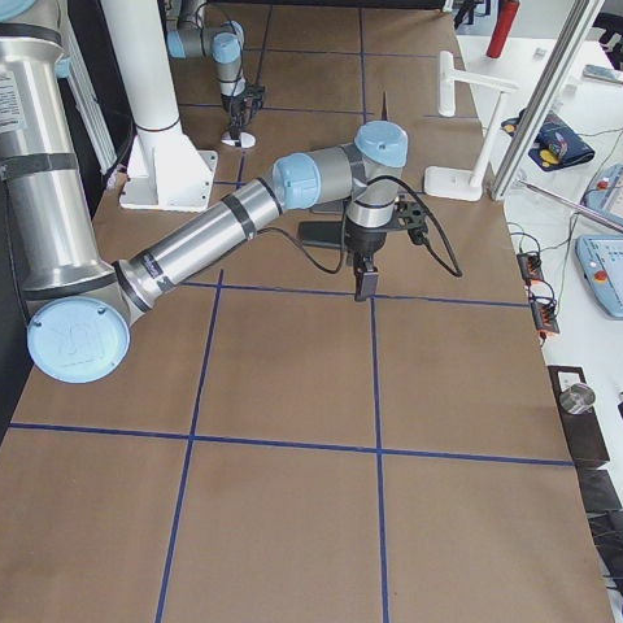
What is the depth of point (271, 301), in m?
1.224
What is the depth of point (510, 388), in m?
1.090
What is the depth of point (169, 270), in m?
0.765
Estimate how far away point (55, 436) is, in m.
1.026
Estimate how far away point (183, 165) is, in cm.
137.4
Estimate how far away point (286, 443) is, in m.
1.017
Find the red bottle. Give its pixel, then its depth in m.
(505, 20), 2.007 m
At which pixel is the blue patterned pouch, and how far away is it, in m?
(557, 143), 1.716 m
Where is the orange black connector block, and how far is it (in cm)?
(541, 296), 134.3 cm
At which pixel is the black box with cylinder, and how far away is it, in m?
(575, 397), 1.083 m
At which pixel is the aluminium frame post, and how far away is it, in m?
(499, 190), 1.409 m
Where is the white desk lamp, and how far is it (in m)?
(456, 183), 1.448 m
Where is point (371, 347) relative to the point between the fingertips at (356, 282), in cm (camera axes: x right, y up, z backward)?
7.2, -14.6, -22.1
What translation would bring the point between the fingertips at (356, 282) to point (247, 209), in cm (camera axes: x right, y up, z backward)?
-20.0, 11.0, 15.6
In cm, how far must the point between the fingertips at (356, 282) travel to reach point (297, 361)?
28.5
